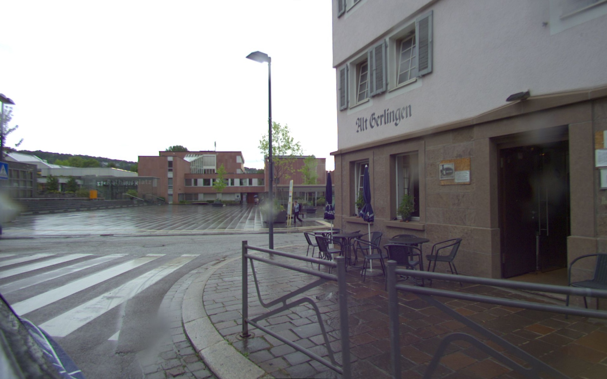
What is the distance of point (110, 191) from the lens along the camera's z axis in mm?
53267

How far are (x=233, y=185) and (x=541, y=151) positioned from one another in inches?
2889

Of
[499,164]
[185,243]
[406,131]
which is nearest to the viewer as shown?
[499,164]

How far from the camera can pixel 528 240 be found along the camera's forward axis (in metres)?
5.41

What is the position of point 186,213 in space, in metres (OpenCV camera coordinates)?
(-25.24, 5.53, 70.51)

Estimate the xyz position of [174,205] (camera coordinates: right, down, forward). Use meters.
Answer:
(-24.85, 3.28, 63.37)

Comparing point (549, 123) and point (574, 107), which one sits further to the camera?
point (549, 123)

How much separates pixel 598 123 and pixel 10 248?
16.0 metres

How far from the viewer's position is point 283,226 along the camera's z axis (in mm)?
23157

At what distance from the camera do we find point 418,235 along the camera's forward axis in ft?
21.0

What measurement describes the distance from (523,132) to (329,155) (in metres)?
5.11

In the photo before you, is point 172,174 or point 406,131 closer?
point 406,131

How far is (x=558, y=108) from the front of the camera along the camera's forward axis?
168 inches

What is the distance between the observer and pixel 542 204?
5.63 m

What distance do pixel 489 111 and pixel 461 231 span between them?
201 centimetres

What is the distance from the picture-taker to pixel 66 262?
8.26 m

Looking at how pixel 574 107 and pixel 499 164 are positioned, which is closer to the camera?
pixel 574 107

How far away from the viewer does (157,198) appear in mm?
62982

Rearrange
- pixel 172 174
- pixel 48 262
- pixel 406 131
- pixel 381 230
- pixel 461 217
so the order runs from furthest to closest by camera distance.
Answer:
1. pixel 172 174
2. pixel 48 262
3. pixel 381 230
4. pixel 406 131
5. pixel 461 217

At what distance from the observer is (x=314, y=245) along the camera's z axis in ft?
41.5

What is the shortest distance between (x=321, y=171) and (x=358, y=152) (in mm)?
56788

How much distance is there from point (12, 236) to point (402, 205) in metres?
17.5

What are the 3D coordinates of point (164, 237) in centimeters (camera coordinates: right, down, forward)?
(-678, 243, 1597)
